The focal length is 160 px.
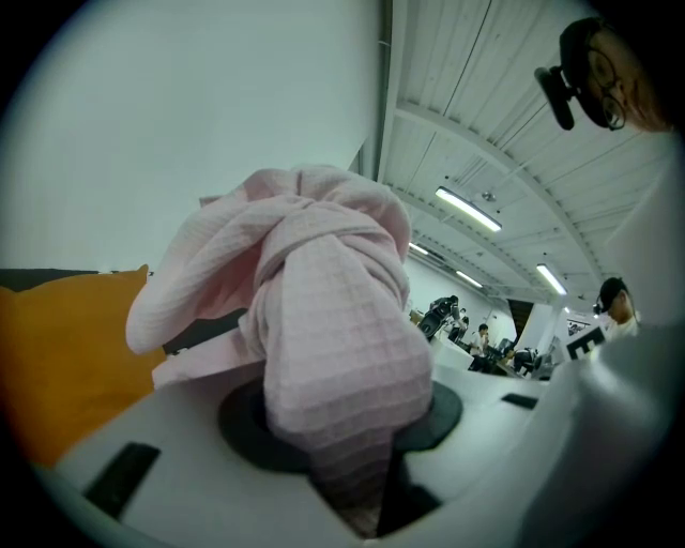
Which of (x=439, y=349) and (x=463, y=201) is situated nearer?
(x=463, y=201)

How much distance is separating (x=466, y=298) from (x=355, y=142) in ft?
16.593

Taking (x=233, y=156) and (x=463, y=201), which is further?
(x=463, y=201)

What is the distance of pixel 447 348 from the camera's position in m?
2.060

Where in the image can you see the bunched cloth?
(332, 322)

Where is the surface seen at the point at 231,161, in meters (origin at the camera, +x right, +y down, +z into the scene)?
(-0.383, -0.405, 0.435)

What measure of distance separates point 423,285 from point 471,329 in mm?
2261

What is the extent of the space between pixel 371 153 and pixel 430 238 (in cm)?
264.2

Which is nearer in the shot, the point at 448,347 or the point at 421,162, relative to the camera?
the point at 421,162

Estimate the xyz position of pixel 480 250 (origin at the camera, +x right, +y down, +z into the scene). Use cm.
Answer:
(291.4, -52.4, 276.8)

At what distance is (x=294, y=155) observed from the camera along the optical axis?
699mm

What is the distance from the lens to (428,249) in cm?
379.8

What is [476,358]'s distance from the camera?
7.933ft

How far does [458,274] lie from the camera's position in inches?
157.77

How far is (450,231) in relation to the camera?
2.788 meters

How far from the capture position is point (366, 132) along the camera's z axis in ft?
4.035

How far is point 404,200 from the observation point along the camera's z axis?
8.131 ft

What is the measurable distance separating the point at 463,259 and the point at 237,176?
185.70 inches
